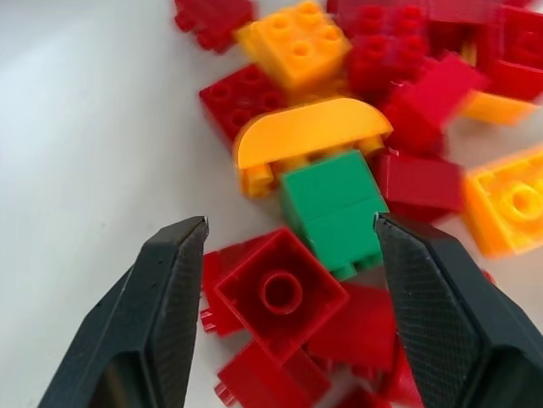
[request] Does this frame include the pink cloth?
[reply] no
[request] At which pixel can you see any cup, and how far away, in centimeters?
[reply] I can't tell, because I don't see any cup.
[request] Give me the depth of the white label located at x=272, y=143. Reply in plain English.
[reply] There isn't a white label in this view.
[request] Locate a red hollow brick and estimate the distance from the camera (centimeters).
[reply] x=280, y=294, 12 cm
